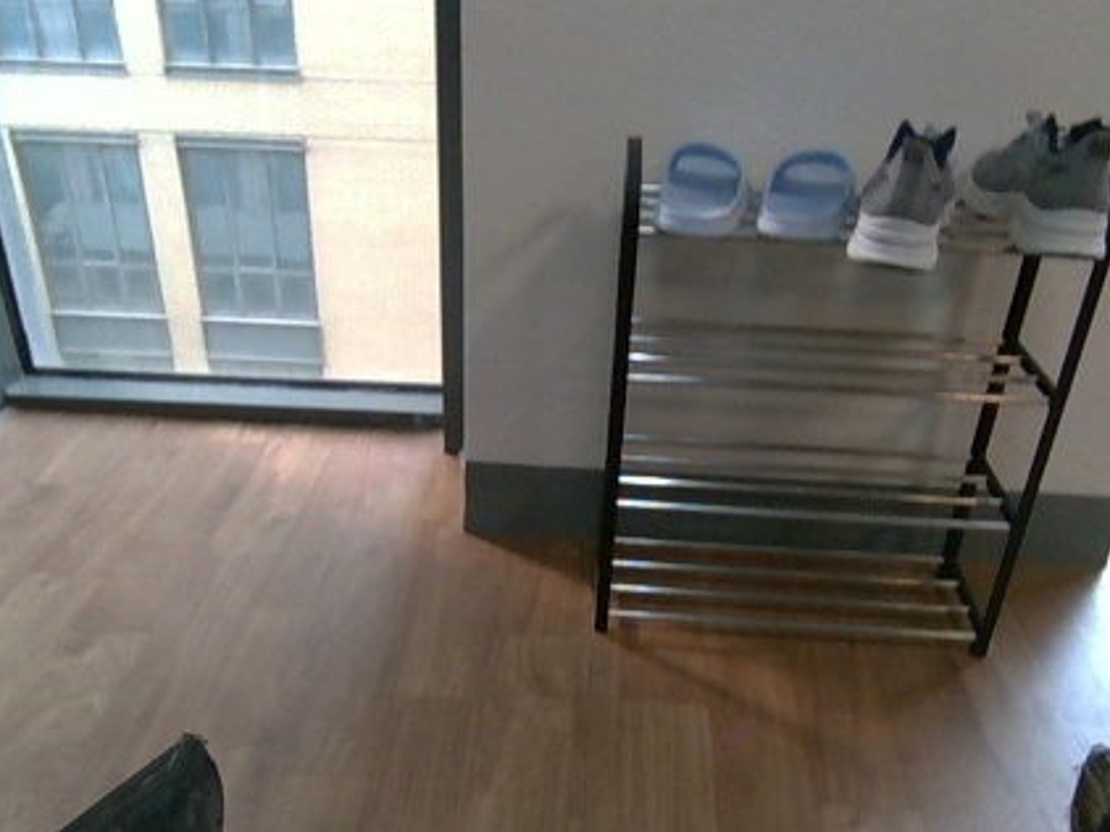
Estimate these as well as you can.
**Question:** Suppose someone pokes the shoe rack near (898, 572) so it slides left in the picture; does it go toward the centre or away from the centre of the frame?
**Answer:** Toward the centre.

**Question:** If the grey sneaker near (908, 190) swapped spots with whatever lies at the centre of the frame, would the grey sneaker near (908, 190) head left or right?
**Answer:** Left.

